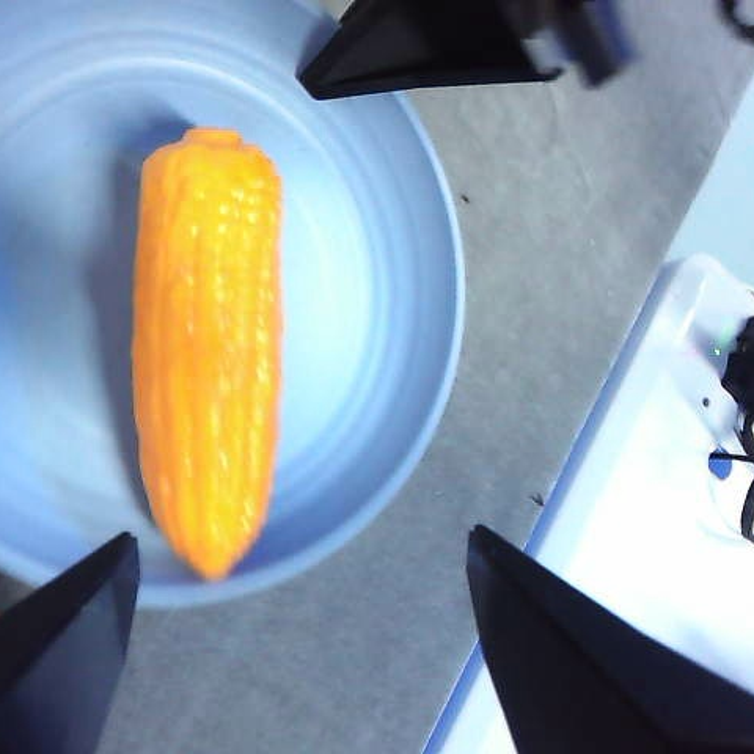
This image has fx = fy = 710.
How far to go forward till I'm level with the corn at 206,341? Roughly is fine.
11 cm
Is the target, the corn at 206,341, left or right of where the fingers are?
left
